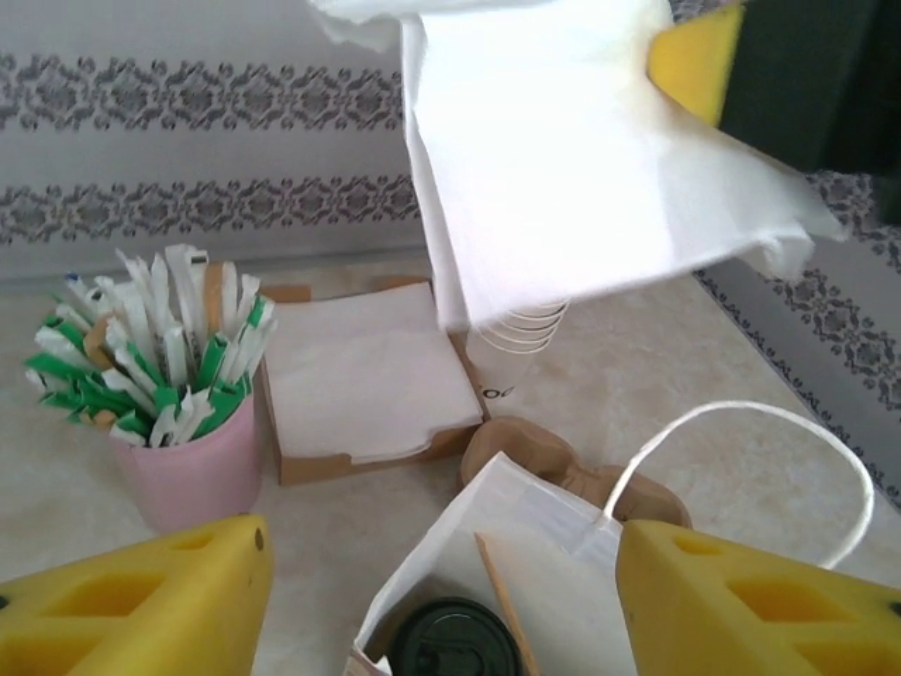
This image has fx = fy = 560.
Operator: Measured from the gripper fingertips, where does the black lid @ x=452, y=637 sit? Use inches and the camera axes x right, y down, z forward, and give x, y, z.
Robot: [0.3, 6.0, 10.0]
